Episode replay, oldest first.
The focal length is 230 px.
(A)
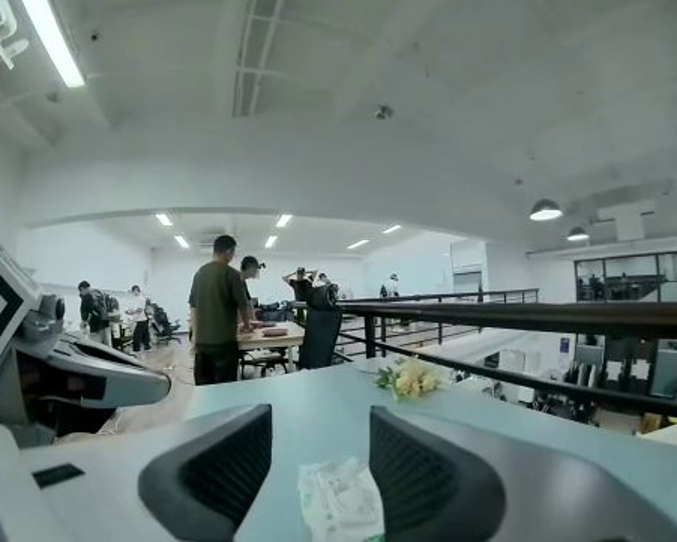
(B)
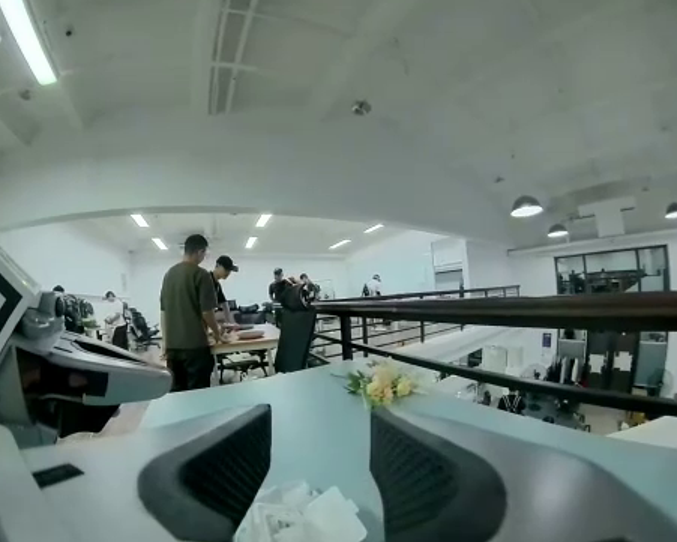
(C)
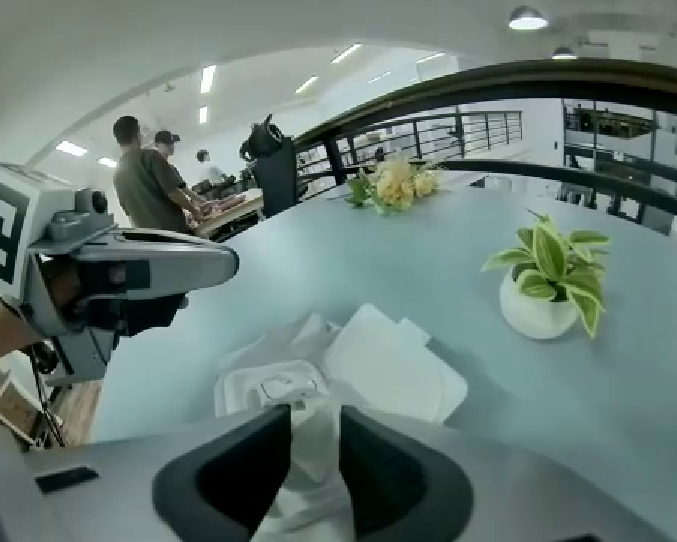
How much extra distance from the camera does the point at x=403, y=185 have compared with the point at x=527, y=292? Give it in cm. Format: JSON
{"estimate_cm": 29}

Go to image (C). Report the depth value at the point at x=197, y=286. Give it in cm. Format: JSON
{"estimate_cm": 13}

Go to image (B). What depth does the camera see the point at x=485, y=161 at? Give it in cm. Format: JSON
{"estimate_cm": 352}

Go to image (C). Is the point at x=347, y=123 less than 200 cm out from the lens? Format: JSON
{"estimate": true}

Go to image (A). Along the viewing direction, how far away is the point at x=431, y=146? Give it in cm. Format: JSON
{"estimate_cm": 350}

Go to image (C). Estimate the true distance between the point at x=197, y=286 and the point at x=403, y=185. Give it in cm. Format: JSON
{"estimate_cm": 39}

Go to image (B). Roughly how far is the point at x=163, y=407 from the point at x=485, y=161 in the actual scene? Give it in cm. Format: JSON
{"estimate_cm": 494}

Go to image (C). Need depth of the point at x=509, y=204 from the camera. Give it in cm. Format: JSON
{"estimate_cm": 35}

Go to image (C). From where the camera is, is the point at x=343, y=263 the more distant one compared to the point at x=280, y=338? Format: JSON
{"estimate": true}

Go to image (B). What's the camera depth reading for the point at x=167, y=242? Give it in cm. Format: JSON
{"estimate_cm": 454}

